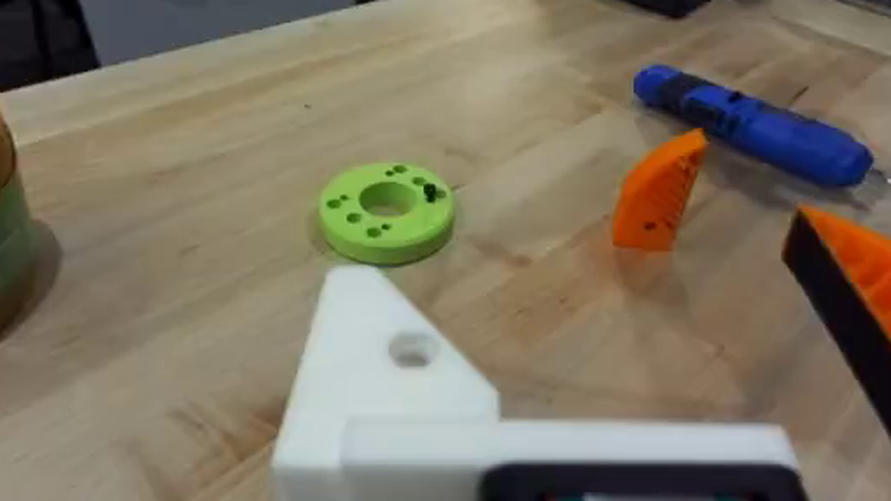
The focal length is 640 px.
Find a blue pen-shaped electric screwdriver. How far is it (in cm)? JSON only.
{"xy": [799, 144], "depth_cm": 50.8}
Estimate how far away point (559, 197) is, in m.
0.476
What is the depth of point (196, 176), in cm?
45.2
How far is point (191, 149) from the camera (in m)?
0.476
